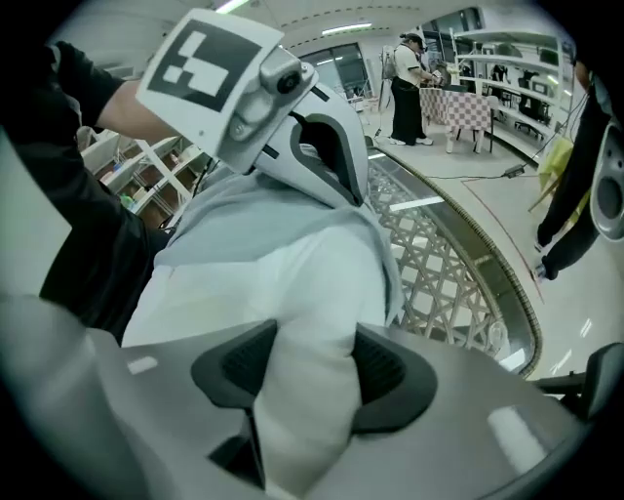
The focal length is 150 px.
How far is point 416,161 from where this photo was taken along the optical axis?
1.34 m

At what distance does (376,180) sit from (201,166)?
3.04m

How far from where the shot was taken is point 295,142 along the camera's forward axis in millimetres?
102

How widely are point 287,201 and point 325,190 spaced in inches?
1.38

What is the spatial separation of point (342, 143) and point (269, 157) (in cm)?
6.2

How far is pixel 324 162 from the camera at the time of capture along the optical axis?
14.9 centimetres

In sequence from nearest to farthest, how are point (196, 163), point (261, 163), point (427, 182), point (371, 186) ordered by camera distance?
point (261, 163) < point (427, 182) < point (371, 186) < point (196, 163)

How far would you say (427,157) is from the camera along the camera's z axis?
4.346 feet

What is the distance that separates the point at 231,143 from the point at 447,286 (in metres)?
0.28

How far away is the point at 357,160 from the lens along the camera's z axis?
4.55 inches

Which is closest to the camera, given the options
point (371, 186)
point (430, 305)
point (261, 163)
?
point (261, 163)

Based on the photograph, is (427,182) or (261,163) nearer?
(261,163)

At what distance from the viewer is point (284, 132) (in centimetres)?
9.5

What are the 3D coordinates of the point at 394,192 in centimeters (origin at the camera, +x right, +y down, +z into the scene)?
(17.8, -12.5, 28.2)

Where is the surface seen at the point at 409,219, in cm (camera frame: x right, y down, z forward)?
(17.4, -5.6, 23.3)

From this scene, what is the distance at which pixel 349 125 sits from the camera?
0.10 m

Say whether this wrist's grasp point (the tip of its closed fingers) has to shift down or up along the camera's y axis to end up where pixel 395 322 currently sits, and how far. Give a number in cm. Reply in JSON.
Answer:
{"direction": "down", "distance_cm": 3.6}

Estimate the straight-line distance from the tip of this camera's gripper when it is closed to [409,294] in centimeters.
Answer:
14.9

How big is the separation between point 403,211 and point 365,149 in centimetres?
18.5

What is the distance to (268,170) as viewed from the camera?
0.11m

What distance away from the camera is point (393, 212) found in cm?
25.4

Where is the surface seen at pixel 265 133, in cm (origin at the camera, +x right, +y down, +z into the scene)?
(-3.5, -8.8, 9.1)

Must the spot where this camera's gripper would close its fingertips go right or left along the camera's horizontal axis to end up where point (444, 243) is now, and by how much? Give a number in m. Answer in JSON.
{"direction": "right", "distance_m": 0.212}

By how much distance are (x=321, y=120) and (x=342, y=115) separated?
0.062ft

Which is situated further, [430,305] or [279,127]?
[430,305]

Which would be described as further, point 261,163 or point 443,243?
point 443,243

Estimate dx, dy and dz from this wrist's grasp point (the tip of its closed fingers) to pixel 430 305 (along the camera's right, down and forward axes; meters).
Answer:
(0.156, 0.016, 0.043)
